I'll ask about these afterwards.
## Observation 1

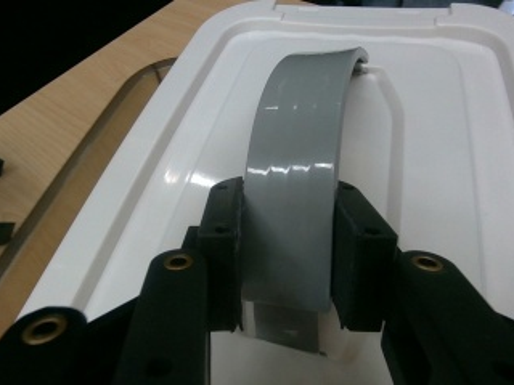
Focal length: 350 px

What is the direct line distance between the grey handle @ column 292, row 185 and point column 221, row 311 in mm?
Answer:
Approx. 42 millimeters.
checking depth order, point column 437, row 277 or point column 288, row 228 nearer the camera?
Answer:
Point column 437, row 277.
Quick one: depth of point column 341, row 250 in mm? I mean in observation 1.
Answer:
Approx. 89 millimeters.
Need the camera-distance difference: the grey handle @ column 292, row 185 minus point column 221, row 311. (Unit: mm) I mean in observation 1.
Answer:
Approx. 22 millimeters.
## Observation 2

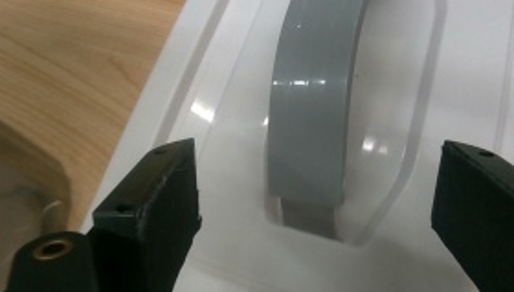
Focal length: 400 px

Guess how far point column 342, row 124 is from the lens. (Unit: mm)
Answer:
Approx. 111 millimeters.
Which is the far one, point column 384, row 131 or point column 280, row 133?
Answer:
Point column 384, row 131.
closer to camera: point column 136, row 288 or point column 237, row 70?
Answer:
Point column 136, row 288.
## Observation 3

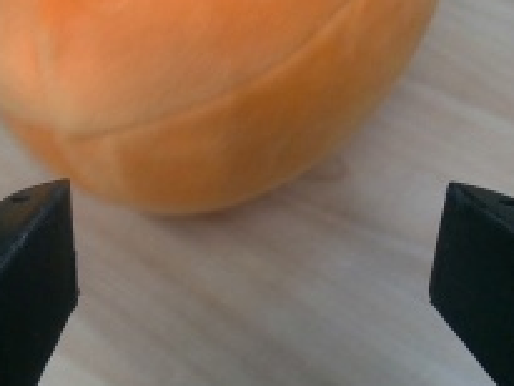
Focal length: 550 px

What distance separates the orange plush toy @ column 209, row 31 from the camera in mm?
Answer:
Approx. 121 millimeters.
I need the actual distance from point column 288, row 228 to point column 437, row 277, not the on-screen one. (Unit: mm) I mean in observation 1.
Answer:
Approx. 43 millimeters.
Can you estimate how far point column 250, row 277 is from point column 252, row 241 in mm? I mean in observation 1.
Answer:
Approx. 11 millimeters.
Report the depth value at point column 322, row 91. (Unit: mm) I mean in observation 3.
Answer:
Approx. 137 millimeters.
